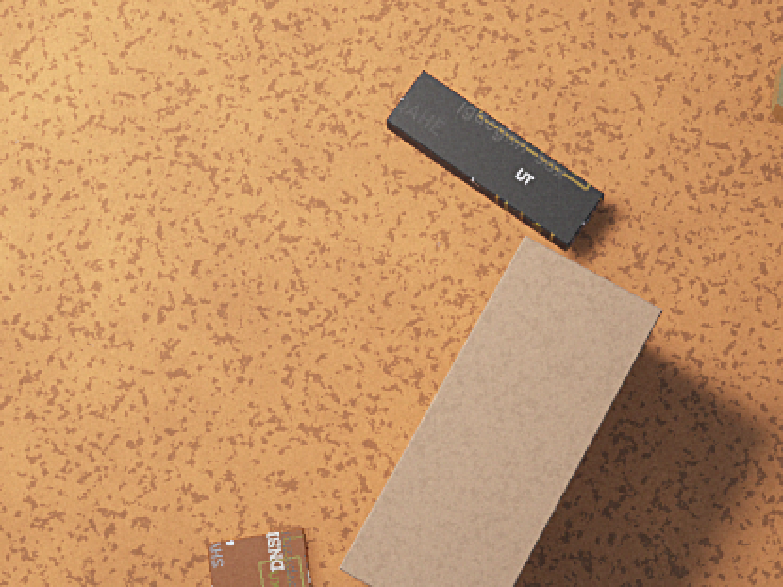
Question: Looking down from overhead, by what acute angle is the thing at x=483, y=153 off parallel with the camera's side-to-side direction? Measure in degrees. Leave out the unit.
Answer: 36

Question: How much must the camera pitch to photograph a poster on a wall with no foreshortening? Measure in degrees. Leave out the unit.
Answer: 79

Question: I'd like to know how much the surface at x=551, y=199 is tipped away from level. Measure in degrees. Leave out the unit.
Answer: 0

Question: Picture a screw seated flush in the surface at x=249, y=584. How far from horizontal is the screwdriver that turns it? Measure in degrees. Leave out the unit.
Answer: 90

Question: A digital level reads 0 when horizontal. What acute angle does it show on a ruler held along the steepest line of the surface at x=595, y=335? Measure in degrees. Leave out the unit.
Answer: 0

